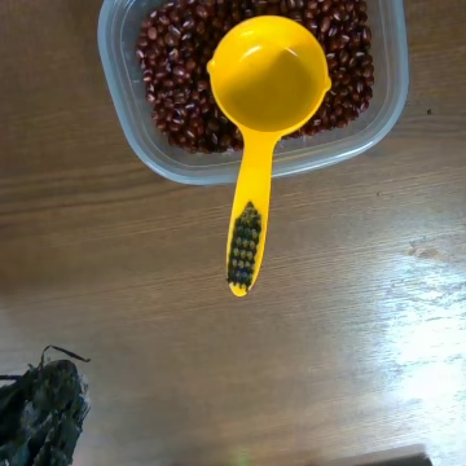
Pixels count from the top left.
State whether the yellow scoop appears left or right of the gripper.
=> Left
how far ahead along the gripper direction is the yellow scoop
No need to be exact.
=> 7 inches
